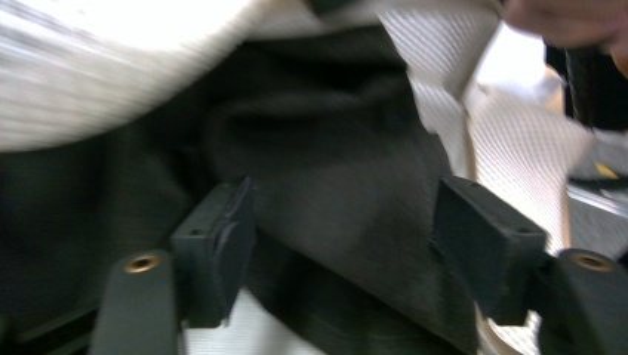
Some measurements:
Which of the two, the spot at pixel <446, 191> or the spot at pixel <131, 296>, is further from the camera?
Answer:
The spot at pixel <446, 191>
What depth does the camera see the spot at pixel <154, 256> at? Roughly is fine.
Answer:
69mm
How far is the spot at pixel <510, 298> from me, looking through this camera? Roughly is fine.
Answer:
71mm
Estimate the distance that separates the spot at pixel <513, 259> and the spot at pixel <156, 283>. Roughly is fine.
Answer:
74mm
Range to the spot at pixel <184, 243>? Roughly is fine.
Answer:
69mm
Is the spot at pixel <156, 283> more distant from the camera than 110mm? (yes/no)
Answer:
No
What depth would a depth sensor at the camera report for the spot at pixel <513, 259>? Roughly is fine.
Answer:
69mm
